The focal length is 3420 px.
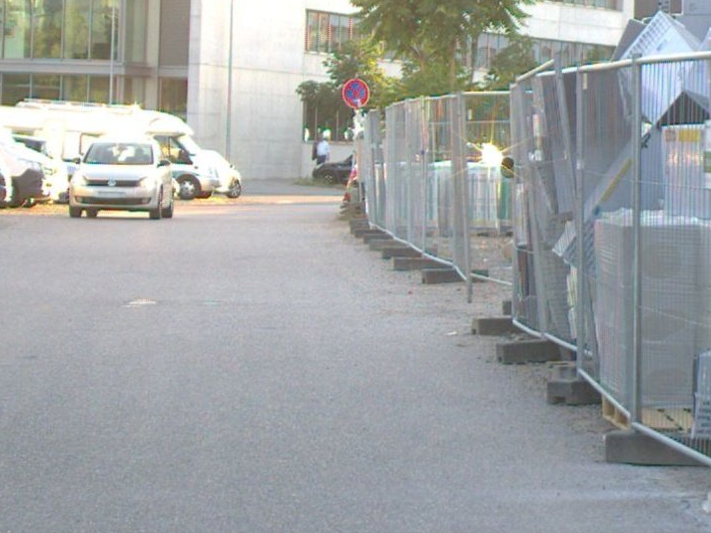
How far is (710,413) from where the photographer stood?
1775 centimetres

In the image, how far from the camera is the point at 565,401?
22291 mm

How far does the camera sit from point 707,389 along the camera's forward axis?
17.8 m

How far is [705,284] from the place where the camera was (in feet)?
58.3

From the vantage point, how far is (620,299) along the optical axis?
775 inches

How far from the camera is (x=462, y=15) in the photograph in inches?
2775
